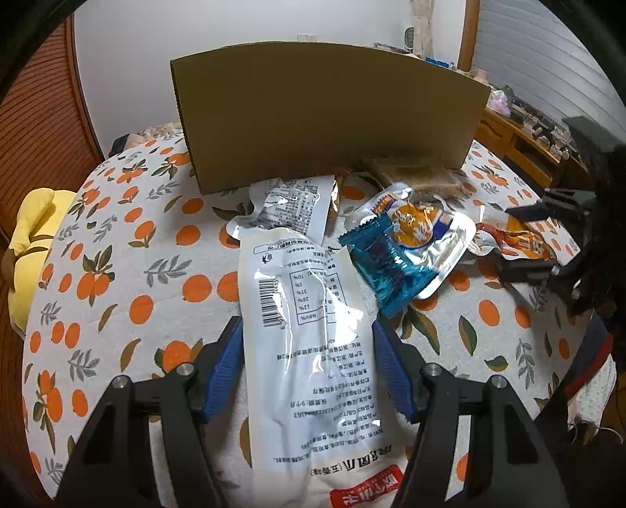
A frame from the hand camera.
depth check: the spot at pixel [140, 357] vs the foil pouch seen at [442, 242], which is farther the foil pouch seen at [442, 242]
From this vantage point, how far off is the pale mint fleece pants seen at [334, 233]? I don't see the pale mint fleece pants anywhere in the frame.
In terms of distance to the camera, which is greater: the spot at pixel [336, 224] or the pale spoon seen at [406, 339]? I can't see the pale spoon here.
Estimate how far the spot at pixel [414, 68] lies from the spot at pixel [384, 99] in the physical scene. 41 mm
How far into the scene is the spot at pixel [211, 449], counting from the camera? 81 mm
